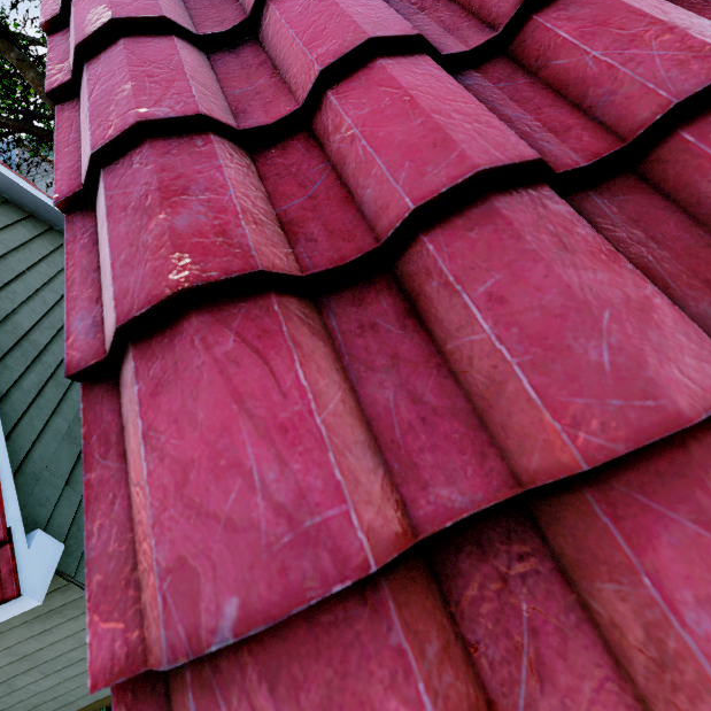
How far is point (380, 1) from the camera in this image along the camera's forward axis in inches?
38.1

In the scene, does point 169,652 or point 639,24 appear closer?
point 169,652

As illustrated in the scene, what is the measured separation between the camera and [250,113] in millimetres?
940

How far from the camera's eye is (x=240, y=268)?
635mm

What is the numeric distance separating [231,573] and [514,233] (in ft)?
2.10

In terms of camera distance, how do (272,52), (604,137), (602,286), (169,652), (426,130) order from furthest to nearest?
(272,52)
(604,137)
(426,130)
(602,286)
(169,652)

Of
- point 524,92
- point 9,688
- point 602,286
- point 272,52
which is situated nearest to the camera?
point 602,286

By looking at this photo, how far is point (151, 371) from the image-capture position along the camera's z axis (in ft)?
1.99

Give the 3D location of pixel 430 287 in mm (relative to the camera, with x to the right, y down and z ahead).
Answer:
(133, -120, 652)

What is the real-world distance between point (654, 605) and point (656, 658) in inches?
2.3

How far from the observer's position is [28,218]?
5.20m

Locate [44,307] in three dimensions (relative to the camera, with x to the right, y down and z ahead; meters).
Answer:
(-4.00, -0.62, 4.76)

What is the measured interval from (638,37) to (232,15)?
112 centimetres

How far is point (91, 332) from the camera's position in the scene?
0.71 meters

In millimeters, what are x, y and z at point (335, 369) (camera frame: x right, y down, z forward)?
(-33, 24, 629)

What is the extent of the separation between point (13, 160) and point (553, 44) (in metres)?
37.4

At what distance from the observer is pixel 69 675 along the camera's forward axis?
4321mm

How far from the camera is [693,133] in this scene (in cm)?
69

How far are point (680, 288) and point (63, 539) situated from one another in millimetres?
4957

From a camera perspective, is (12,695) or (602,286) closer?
(602,286)

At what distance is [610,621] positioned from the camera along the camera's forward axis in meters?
0.46

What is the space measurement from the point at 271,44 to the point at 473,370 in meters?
1.10

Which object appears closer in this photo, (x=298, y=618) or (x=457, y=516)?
(x=298, y=618)
